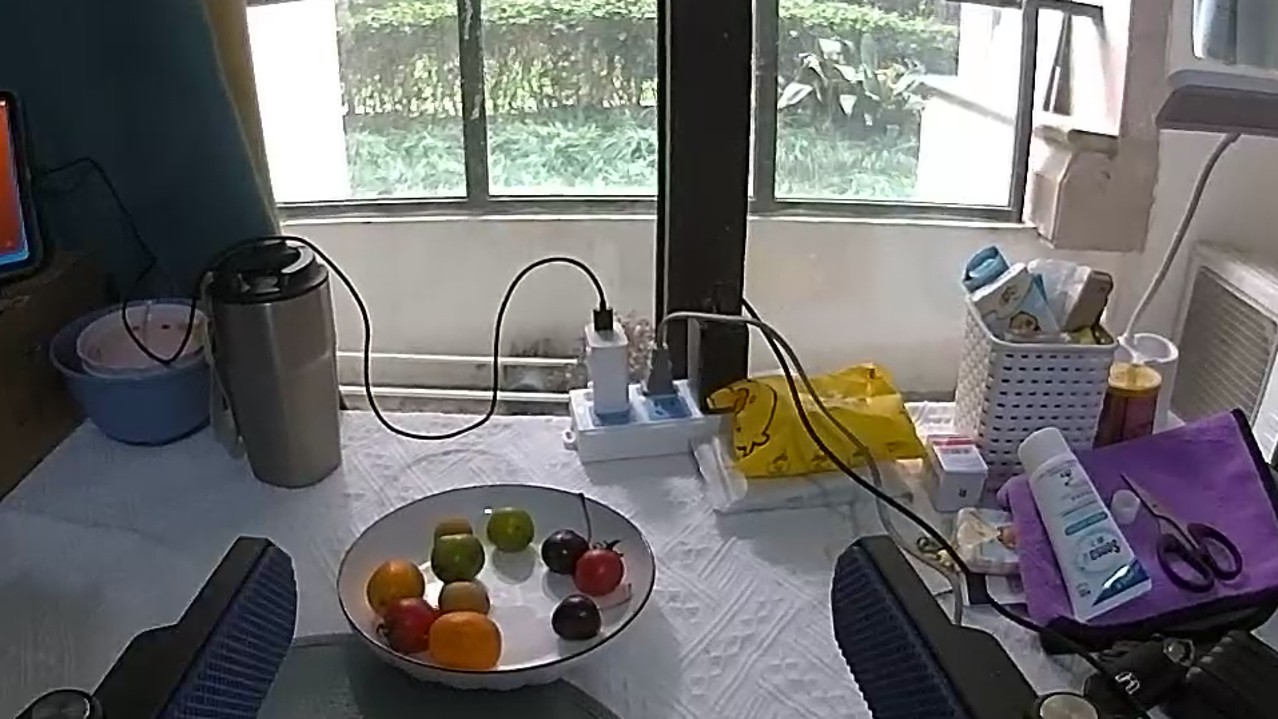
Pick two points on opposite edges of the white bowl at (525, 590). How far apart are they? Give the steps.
Actual size ≈ 17.4 cm
Edges: (340, 594), (653, 579)
Size in pixels = √((653 - 340)² + (594 - 579)²) = 313 px
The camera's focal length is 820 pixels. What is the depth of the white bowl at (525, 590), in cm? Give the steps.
Distance = focal length × actual size / size in pixels = 820 × 17.4 / 313 = 45.6 cm
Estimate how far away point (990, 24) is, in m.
1.966
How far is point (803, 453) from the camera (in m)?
0.524
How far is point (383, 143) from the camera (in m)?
2.156
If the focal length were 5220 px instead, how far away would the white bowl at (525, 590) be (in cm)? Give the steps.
Distance = focal length × actual size / size in pixels = 5220 × 17.4 / 313 = 290.2 cm
